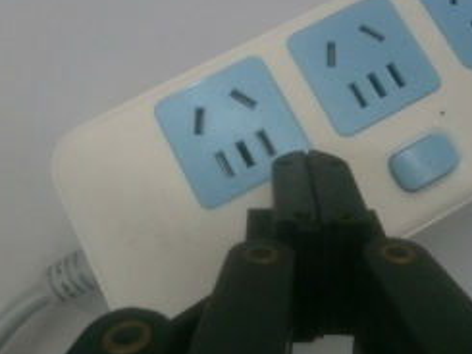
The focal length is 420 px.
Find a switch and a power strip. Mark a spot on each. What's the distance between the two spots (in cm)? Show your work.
Switch: pixel (422, 158), depth ≈ 11.3 cm
Power strip: pixel (363, 89), depth ≈ 11.8 cm
Difference in the image plane ≈ 2.5 cm
Depth difference = 11.8 - 11.3 = 0.5 cm
Straight-line distance = √(difference in the image plane² + depth difference²) = √(2.5² + 0.5²) = 2.5 cm
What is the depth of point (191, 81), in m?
0.12
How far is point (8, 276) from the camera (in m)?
0.14
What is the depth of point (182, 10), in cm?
15.5
